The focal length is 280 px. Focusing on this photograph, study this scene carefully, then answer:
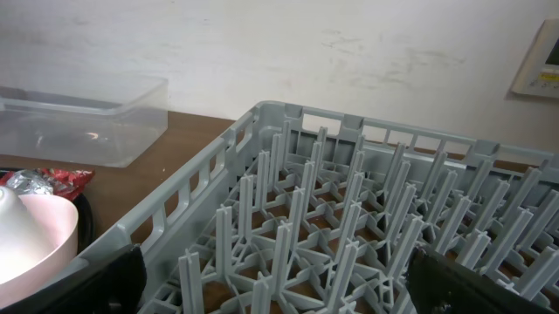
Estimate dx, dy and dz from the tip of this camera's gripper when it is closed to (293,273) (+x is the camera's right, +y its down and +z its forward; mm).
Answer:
(16, 82, 187)

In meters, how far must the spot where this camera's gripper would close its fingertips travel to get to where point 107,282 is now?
0.049

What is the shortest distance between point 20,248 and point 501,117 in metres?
0.739

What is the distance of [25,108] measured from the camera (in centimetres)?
37.7

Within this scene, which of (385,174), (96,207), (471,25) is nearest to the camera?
(96,207)

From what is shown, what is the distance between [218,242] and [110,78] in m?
0.573

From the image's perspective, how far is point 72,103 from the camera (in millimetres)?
621

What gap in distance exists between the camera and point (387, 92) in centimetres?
56.3

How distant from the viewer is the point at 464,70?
0.525 meters

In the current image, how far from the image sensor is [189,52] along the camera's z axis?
1.933ft

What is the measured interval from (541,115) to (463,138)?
0.928 ft

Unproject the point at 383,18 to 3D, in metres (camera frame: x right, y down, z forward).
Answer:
(0.191, -0.249, 0.508)

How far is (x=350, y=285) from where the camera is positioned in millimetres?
274

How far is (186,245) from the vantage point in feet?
0.925

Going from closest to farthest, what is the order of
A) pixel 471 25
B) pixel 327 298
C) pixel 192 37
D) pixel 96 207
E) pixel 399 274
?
pixel 327 298, pixel 399 274, pixel 96 207, pixel 471 25, pixel 192 37

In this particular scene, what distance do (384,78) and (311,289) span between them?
43.5 centimetres

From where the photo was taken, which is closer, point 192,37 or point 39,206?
point 39,206

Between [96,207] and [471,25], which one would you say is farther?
[471,25]

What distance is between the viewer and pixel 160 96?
49.2 centimetres

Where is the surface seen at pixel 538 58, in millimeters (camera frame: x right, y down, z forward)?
(459, -173, 494)

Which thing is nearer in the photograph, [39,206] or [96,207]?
[39,206]

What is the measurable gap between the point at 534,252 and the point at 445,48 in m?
0.360

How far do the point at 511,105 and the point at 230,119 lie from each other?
563 mm

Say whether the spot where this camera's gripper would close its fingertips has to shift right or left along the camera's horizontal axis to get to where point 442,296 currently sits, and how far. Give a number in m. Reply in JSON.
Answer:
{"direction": "right", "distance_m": 0.046}

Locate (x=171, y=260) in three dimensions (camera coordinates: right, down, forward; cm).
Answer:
(-9.7, 9.5, 25.9)

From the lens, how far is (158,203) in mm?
229

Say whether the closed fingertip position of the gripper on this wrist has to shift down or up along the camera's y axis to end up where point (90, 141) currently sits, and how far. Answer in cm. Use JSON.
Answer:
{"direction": "up", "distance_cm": 5.6}
